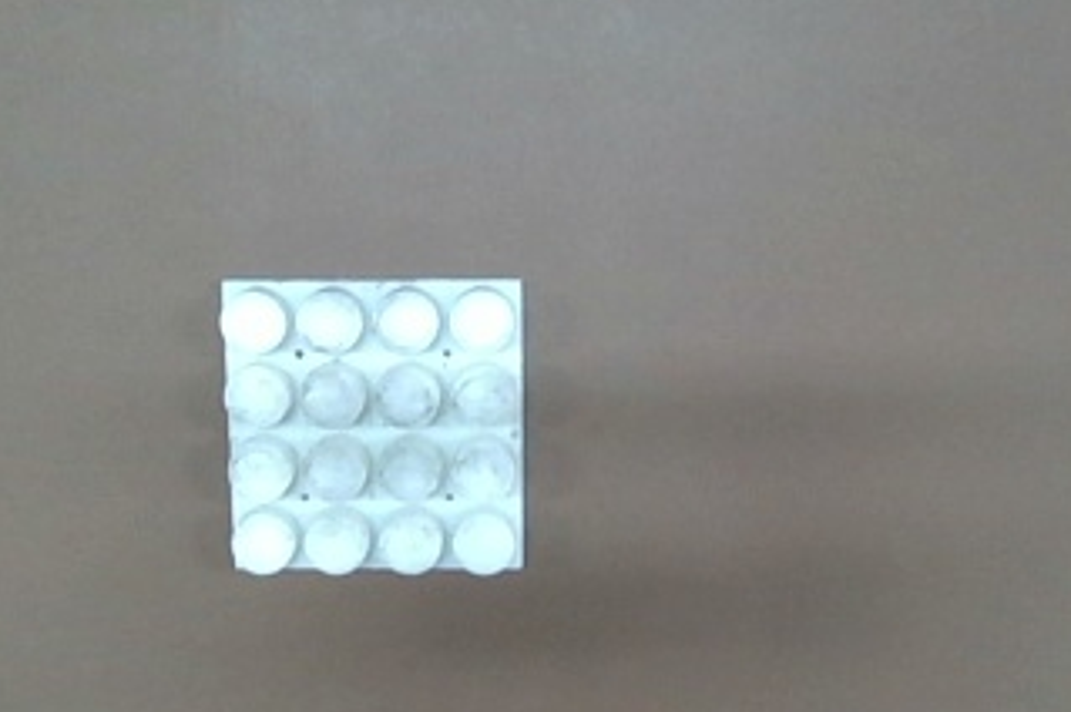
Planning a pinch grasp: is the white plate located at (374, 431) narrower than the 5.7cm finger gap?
Nope

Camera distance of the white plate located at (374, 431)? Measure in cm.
That's 55.6cm.

